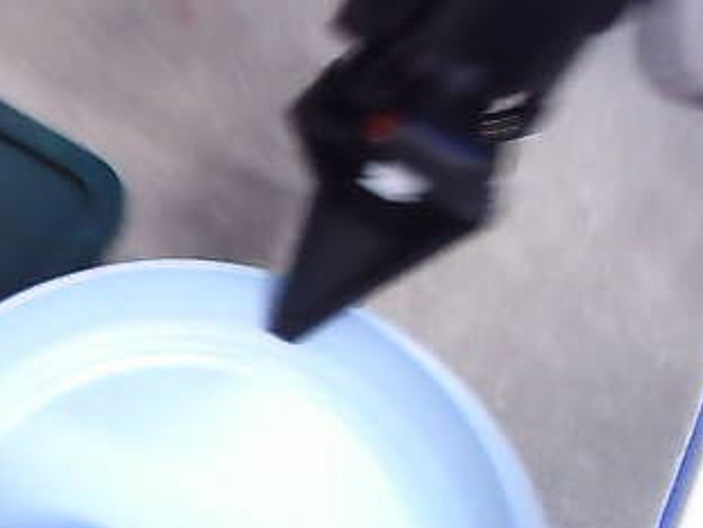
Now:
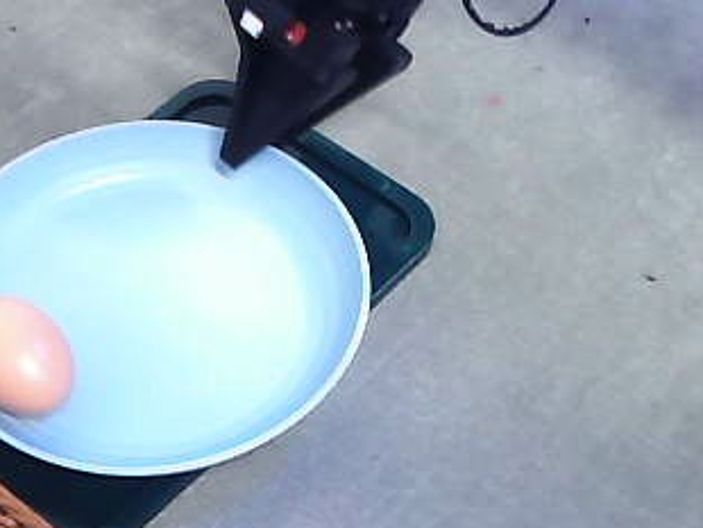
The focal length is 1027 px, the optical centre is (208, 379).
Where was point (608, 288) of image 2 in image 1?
hidden
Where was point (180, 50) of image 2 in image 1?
out of view
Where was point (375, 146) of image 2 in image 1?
[42, 82]
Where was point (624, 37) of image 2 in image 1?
out of view
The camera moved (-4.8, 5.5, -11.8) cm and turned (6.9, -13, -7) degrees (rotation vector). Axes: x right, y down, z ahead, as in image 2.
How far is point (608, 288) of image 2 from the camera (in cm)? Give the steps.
In image 1: hidden, so can't triangulate
Depth ≈ 49.9 cm
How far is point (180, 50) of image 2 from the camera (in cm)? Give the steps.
In image 1: out of view, so can't triangulate
Depth ≈ 59.7 cm
